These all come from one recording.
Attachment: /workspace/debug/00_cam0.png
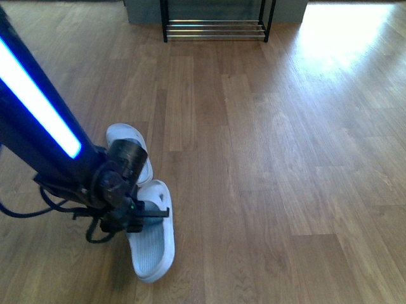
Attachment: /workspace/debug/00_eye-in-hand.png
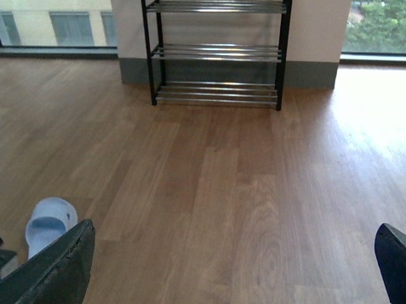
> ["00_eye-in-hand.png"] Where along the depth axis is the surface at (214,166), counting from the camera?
Around 98.7 centimeters.
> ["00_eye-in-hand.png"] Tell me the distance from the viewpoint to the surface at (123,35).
That's 148.9 centimeters.
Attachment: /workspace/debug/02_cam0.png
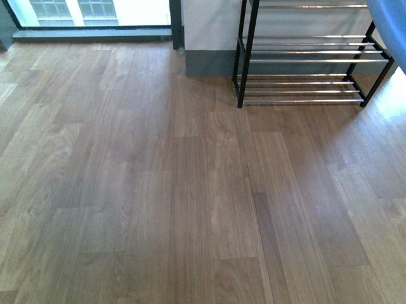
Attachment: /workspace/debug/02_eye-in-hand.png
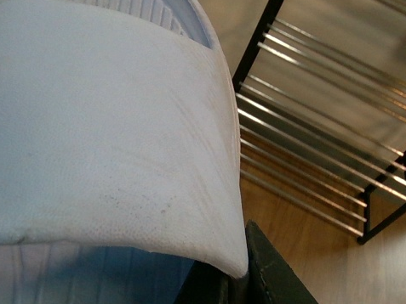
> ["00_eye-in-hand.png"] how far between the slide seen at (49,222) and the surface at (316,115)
Looks like 97.5 centimeters.
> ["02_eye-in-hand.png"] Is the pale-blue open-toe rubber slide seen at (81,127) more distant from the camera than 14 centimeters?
No.
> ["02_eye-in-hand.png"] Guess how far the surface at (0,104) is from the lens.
About 6.8 centimeters from the camera.
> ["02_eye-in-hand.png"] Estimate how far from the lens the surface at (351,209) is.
The surface at (351,209) sits about 82.8 centimeters away.
